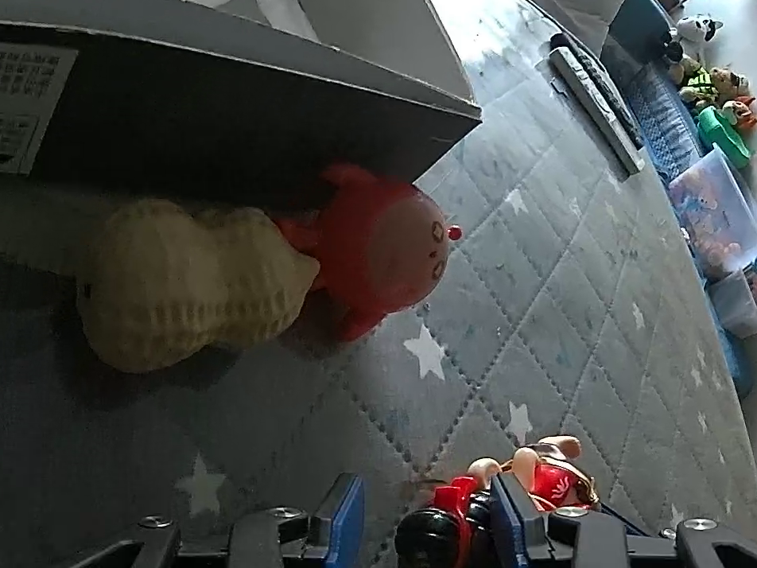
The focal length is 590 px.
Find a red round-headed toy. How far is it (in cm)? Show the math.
Position in the image: (382, 255)
Opposite edges: (332, 168), (414, 304)
Span in pixels = sqrt((414 - 332)**2 + (304 - 168)**2) = 159 px
True span ~ 5.4 cm
Distance from the camera = focal length * true span / span in pixels = 590 * 5.4 / 159 = 20.0 cm
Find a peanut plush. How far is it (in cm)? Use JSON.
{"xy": [184, 279], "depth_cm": 13.7}
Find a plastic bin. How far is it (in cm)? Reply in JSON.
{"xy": [717, 200], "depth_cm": 176.4}
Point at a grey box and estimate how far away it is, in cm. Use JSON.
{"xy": [144, 18], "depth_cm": 10.9}
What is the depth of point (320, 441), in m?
0.193
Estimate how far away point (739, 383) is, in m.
1.767
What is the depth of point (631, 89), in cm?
215.0
